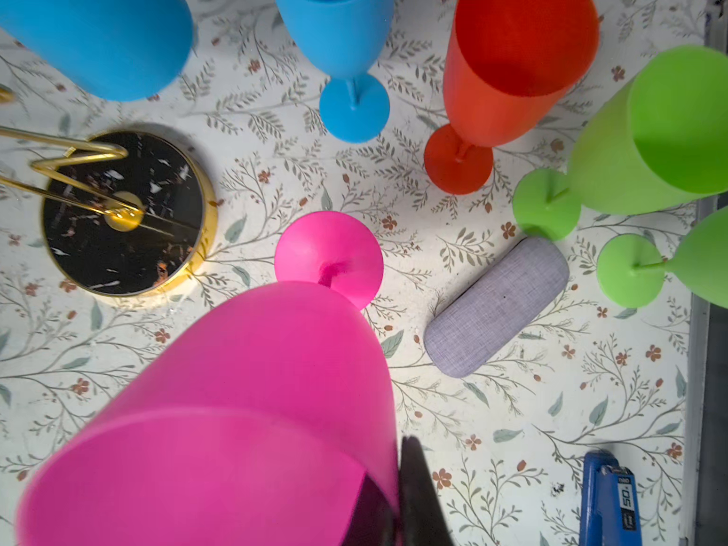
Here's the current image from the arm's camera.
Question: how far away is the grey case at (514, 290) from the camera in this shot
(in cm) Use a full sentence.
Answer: The grey case at (514, 290) sits 29.7 centimetres from the camera.

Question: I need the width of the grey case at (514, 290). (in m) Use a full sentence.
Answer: The true width of the grey case at (514, 290) is 0.059 metres.

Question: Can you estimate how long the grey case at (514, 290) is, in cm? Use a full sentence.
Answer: In real life, the grey case at (514, 290) is about 15.8 centimetres long.

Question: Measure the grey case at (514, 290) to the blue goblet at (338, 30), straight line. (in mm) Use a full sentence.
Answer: The vector from the grey case at (514, 290) to the blue goblet at (338, 30) has a length of 236 millimetres.

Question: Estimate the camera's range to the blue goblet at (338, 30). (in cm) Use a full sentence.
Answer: In this image, the depth of the blue goblet at (338, 30) is roughly 19.1 centimetres.

